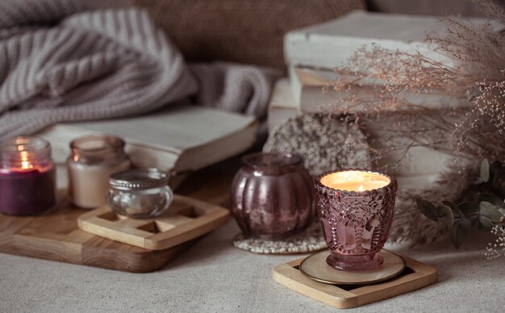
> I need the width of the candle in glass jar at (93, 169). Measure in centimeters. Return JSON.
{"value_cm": 5.8}
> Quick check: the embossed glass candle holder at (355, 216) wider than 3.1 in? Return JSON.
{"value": false}
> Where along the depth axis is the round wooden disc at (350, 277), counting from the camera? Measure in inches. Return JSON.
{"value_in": 36.9}
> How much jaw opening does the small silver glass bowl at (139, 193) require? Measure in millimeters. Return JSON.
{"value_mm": 61}
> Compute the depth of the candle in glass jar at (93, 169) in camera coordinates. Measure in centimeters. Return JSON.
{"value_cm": 111.6}
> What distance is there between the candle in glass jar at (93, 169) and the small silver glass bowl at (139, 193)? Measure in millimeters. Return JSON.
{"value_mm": 93}
